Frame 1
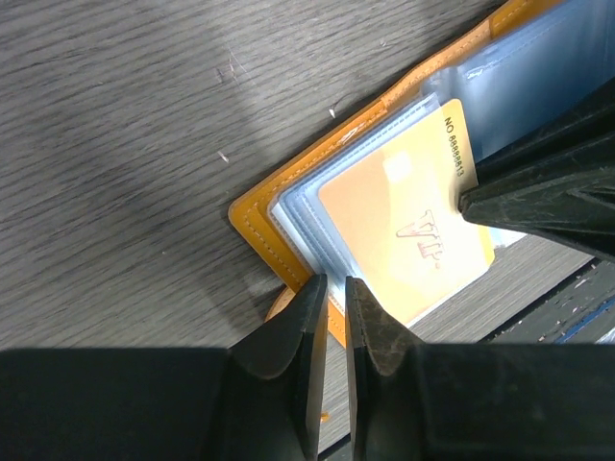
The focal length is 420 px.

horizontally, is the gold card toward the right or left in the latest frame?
Right.
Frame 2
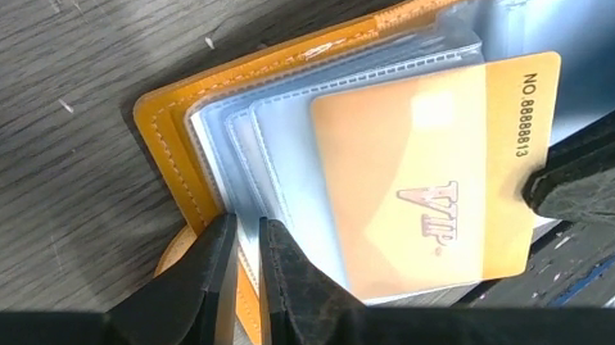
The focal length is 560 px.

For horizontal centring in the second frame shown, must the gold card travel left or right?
Left.
